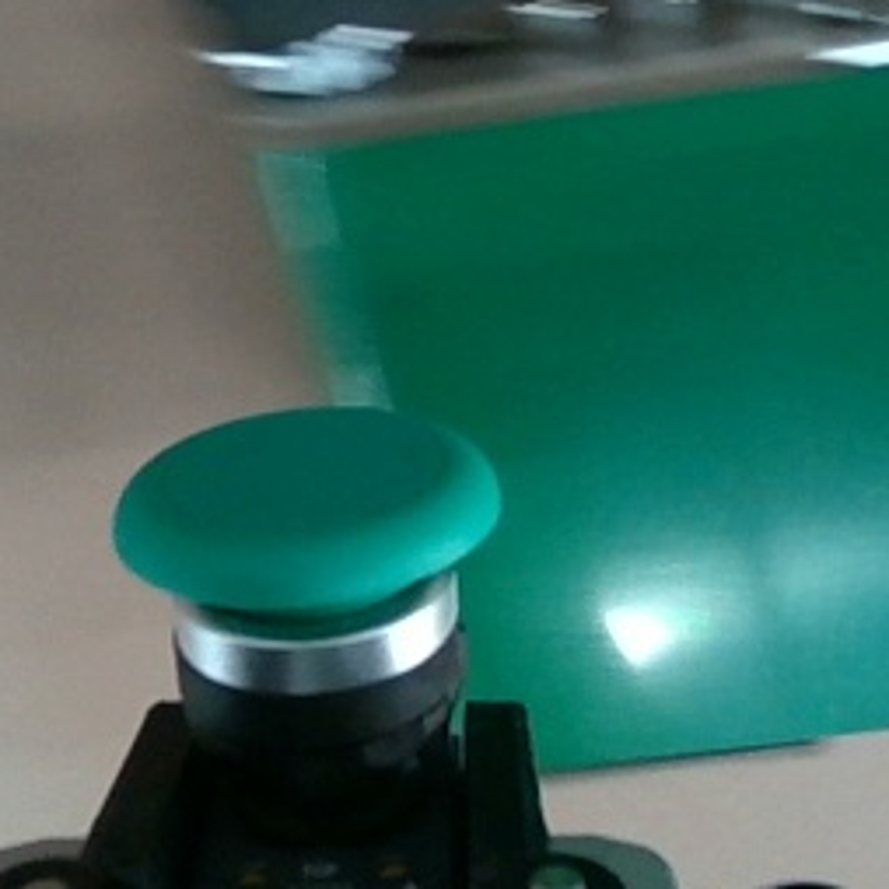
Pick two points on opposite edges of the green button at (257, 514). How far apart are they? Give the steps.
True span ≈ 4.0 cm
Endpoints: (115, 521), (497, 503)
Apparent span = √((497 - 115)² + (521 - 503)²) = 382 px
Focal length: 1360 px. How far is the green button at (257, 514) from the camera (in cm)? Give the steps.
Distance from the camera = focal length × true span / apparent span = 1360 × 4.0 / 382 = 14.2 cm
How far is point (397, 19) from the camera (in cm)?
17.8
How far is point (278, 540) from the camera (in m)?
0.13
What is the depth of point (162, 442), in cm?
30.7
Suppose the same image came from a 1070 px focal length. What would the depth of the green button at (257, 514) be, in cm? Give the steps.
Distance from the camera = focal length × true span / apparent span = 1070 × 4.0 / 382 = 11.2 cm
